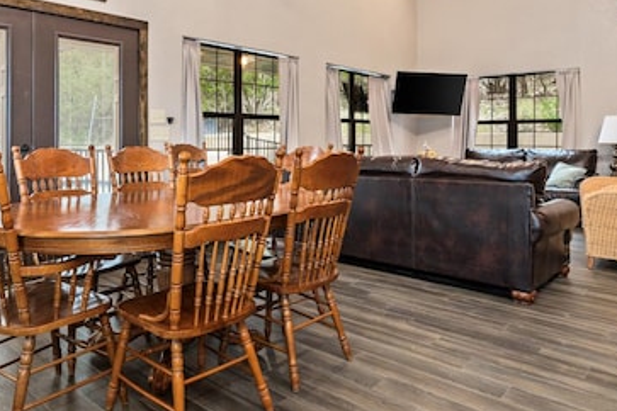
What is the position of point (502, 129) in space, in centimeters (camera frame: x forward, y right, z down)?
(810, 311, -127)

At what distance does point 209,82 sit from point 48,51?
6.32 ft

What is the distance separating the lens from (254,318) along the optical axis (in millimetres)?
3083

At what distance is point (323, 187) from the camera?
2.15m

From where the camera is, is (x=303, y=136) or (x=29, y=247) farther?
(x=303, y=136)

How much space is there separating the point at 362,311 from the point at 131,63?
2936mm

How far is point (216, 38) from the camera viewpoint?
4.94 metres

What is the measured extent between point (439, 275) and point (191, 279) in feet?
7.39

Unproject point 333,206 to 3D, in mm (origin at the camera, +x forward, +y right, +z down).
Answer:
(2255, 108, -5)

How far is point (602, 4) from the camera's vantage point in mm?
7043

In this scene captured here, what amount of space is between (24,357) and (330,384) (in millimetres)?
1269

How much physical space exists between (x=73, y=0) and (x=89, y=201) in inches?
90.0

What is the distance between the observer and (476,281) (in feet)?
12.1

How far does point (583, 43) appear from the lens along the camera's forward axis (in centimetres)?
724

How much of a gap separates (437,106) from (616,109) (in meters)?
2.39

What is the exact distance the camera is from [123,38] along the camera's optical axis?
408cm

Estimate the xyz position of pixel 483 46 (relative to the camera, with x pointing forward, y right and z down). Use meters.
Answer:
(8.04, 2.86, -2.65)

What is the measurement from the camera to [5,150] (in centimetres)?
341

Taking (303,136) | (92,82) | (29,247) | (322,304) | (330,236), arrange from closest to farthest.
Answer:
1. (29,247)
2. (330,236)
3. (322,304)
4. (92,82)
5. (303,136)

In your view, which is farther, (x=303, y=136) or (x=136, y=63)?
(x=303, y=136)

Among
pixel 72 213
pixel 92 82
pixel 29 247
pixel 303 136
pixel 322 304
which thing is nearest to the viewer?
pixel 29 247

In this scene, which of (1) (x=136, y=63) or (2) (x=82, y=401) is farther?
(1) (x=136, y=63)

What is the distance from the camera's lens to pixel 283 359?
2.52 meters
